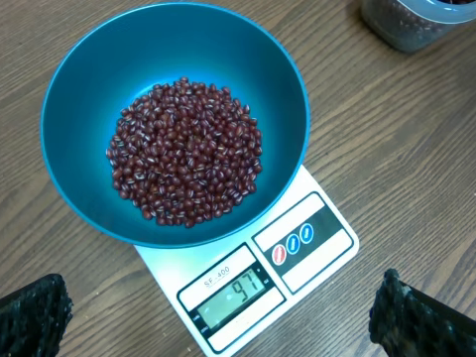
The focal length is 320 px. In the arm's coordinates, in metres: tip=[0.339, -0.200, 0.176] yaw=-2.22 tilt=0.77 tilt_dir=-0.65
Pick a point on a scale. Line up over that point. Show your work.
Scale: at (232, 281)
Where the gripper would land: (223, 287)
Offset right in the picture ≈ 0.006 m
Offset up in the picture ≈ 0.005 m
Picture right, in the arm's axes = (cos(yaw), sin(yaw)) = (cos(-2.22), sin(-2.22)) = (-0.605, -0.797)
Picture up, in the arm's axes = (-sin(yaw), cos(yaw)) = (0.797, -0.605)
Move = offset right × picture right + offset up × picture up = 0.006 × (-0.605, -0.797) + 0.005 × (0.797, -0.605) = (0.000, -0.008) m
Target = tip + move = (0.339, -0.200) + (0.000, -0.008) = (0.339, -0.208) m
Length of the move = √(0.000² + (-0.008)²) = 0.008 m
Lined up already (within 0.02 m)? 0.008 < 0.02, so yes
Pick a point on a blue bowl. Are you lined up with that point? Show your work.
Blue bowl: at (167, 41)
Where the gripper would land: (223, 287)
Offset right in the picture ≈ -0.046 m
Offset up in the picture ≈ 0.180 m
Picture right, in the arm's axes = (cos(yaw), sin(yaw)) = (cos(-2.22), sin(-2.22)) = (-0.605, -0.797)
Picture up, in the arm's axes = (-sin(yaw), cos(yaw)) = (0.797, -0.605)
Move = offset right × picture right + offset up × picture up = -0.046 × (-0.605, -0.797) + 0.180 × (0.797, -0.605) = (0.171, -0.072) m
Target = tip + move = (0.339, -0.200) + (0.171, -0.072) = (0.510, -0.272) m
Length of the move = √(0.171² + (-0.072)²) = 0.186 m
Lined up (within 0.02 m)? 0.186 ≥ 0.02, so no
